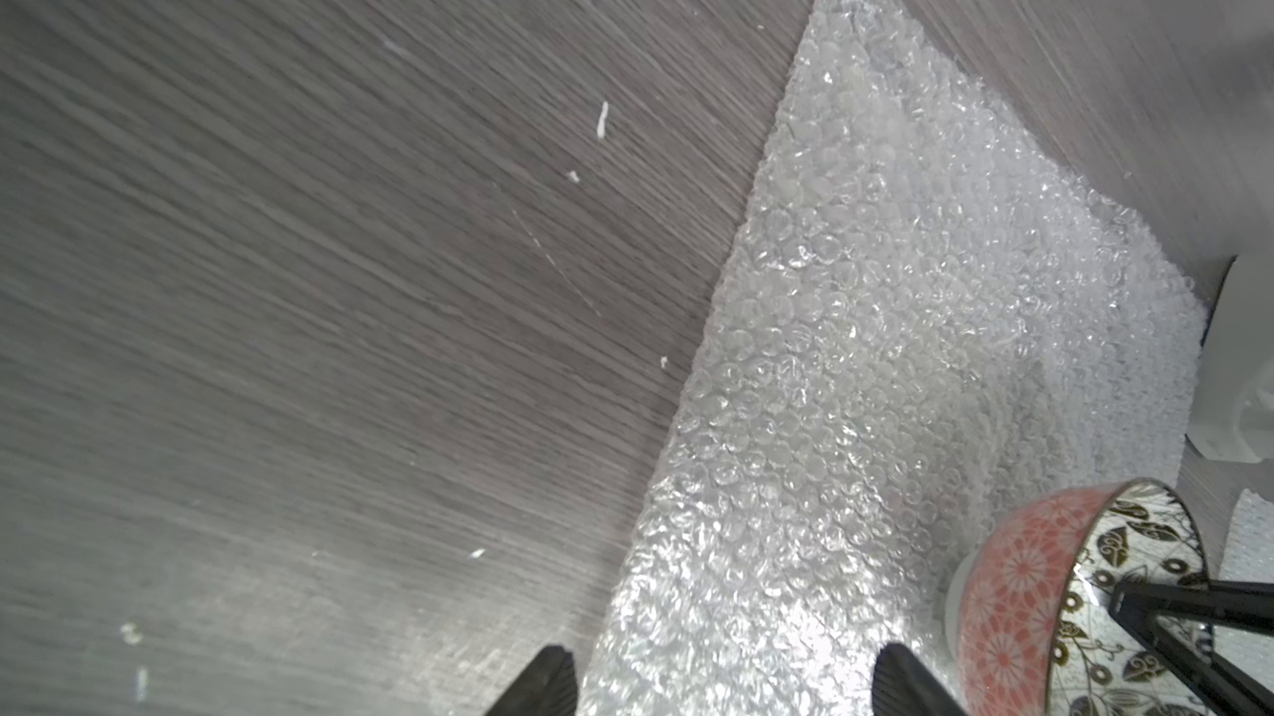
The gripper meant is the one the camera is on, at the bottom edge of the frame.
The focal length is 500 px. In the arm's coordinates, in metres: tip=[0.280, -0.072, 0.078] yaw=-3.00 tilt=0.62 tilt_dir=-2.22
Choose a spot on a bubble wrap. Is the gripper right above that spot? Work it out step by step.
Bubble wrap: at (945, 361)
Spot straight below the gripper: (619, 566)
Offset right in the picture ≈ 0.134 m
Offset up in the picture ≈ 0.059 m
Picture right, in the arm's axes = (cos(yaw), sin(yaw)) = (cos(-3.00), sin(-3.00)) = (-0.990, -0.141)
Picture up, in the arm's axes = (-sin(yaw), cos(yaw)) = (0.141, -0.990)
Move = offset right × picture right + offset up × picture up = 0.134 × (-0.990, -0.141) + 0.059 × (0.141, -0.990) = (-0.124, -0.077) m
New position = tip + move = (0.280, -0.072) + (-0.124, -0.077) = (0.156, -0.149) m
Distance to move = √((-0.124)² + (-0.077)²) = 0.146 m
Lined up (within 0.02 m)? 0.146 ≥ 0.02, so no
